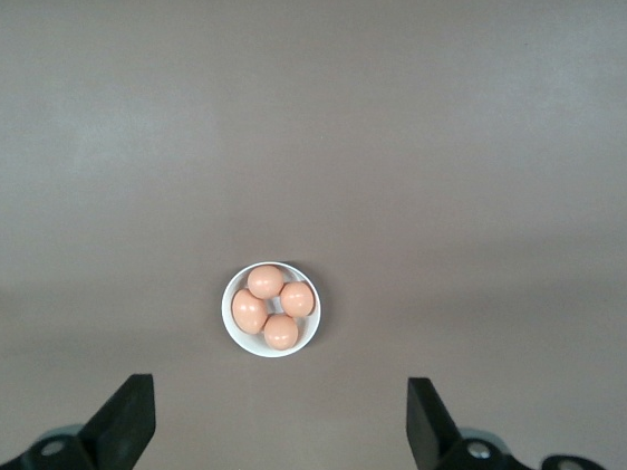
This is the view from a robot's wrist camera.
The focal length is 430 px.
Q1. you're the gripper. is the white bowl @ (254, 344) less than 80 centimeters from your fingertips? Return a boolean.
A1. True

